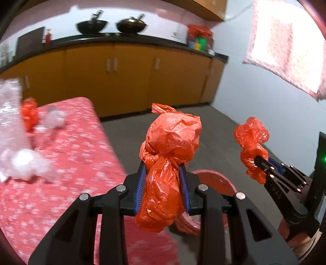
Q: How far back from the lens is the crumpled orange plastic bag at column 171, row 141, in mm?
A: 102 mm
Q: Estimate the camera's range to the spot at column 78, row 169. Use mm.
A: 176 mm
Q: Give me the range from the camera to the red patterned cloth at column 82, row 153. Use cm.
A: 20.5 cm
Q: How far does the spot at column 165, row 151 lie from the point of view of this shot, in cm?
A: 10.6 cm
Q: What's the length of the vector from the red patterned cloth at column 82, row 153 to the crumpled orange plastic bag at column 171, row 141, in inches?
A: 7.7 in
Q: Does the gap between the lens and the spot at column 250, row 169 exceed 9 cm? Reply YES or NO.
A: YES
